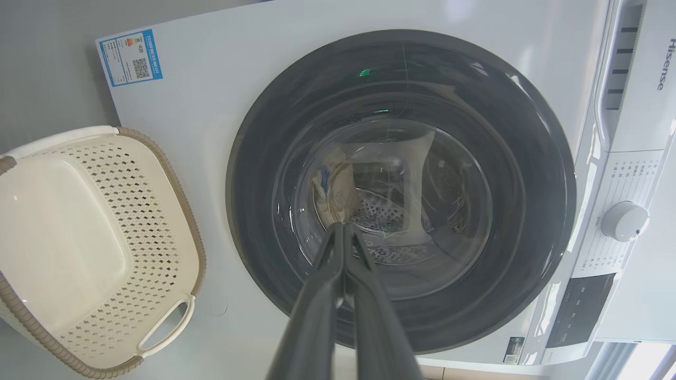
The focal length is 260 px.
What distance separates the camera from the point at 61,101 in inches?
12.72
